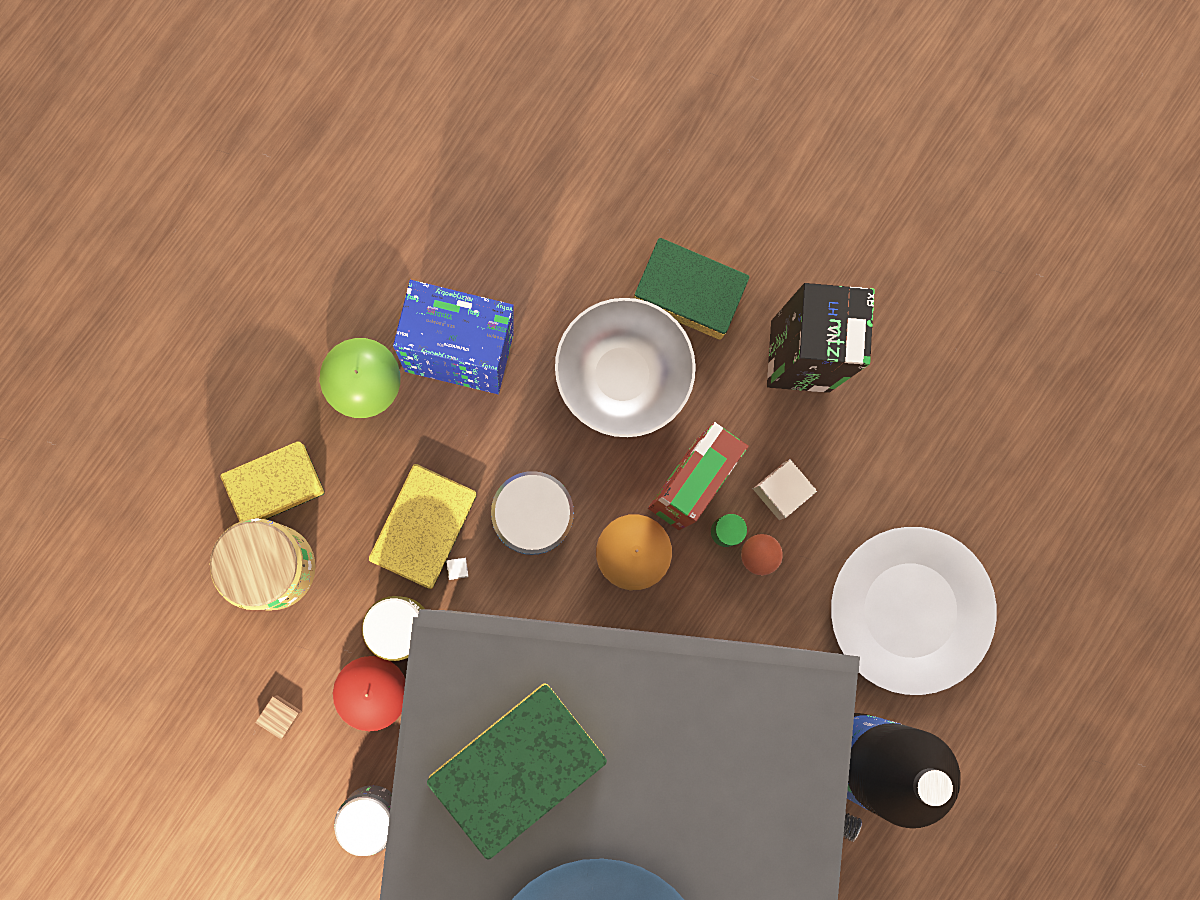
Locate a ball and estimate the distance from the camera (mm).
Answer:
[761,554], 1643 mm

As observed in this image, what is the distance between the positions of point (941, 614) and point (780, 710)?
1.917 ft

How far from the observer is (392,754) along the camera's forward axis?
1.645 metres

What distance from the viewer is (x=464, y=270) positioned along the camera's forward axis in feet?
5.578

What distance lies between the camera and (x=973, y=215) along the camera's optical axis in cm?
173.6

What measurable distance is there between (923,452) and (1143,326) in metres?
0.280

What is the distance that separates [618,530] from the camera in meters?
1.618

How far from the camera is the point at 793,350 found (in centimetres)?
154.6

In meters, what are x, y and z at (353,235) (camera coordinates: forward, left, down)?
(1.698, 0.261, -0.227)

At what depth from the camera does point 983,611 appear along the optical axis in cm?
167.8

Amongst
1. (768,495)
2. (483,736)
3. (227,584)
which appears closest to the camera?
(483,736)

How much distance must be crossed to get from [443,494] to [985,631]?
58.3 centimetres

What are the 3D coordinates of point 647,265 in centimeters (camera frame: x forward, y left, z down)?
(167.0, -5.0, -19.2)

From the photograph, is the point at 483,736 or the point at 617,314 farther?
the point at 617,314

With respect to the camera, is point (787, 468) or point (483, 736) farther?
point (787, 468)

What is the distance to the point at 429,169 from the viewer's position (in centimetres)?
170.9

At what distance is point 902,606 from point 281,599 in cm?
64.1

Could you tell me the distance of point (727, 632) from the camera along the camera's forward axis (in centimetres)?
167.6
